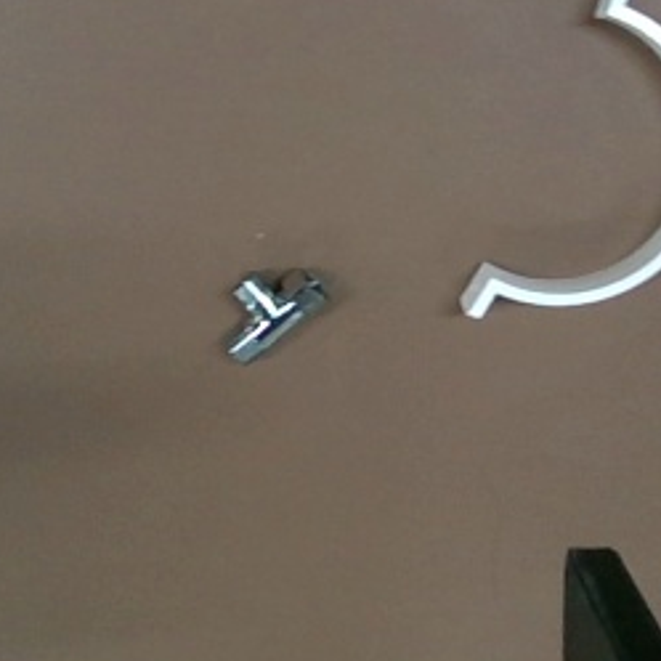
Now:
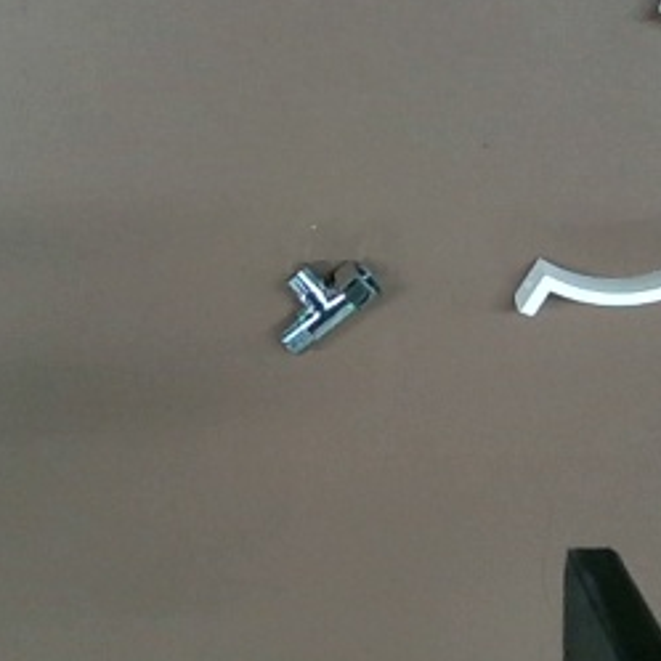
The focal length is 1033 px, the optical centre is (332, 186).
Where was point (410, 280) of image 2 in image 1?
[357, 286]
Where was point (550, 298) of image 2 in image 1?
[497, 301]
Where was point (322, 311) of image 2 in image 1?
[270, 320]
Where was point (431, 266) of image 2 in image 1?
[378, 272]
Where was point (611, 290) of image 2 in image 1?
[555, 291]
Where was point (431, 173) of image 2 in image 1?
[376, 179]
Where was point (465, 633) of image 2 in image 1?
[418, 638]
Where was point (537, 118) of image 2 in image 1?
[480, 122]
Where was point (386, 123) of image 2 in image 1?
[331, 130]
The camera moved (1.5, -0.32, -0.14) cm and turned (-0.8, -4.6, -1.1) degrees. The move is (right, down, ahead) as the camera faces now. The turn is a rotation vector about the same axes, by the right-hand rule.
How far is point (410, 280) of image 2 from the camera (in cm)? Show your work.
Match in image 1: (357, 286)
Lens distortion: small
Corrected for the turn = (357, 286) rotated by (0.8, 4.6, 1.1) degrees = (438, 273)
Disparity in x = 438 - 410 = 28 px
Pixels from centre = 438 - 332 = 106 px
Depth = (focal length · move right - pixels from centre · move ahead) / disparity = (1033 · 1.5 - 106 · (-0.14)) / 28 = (1549.5 - (-14.84)) / 28 = 1564.34 / 28 = 55.9 cm
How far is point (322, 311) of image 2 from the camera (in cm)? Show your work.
Match in image 1: (270, 320)
Lens distortion: small
Corrected for the turn = (270, 320) rotated by (0.8, 4.6, 1.1) degrees = (351, 305)
Disparity in x = 351 - 322 = 29 px
Pixels from centre = 351 - 332 = 19 px
Depth = (focal length · move right - pixels from centre · move ahead) / disparity = (1033 · 1.5 - 19 · (-0.14)) / 29 = (1549.5 - (-2.66)) / 29 = 1552.16 / 29 = 53.5 cm
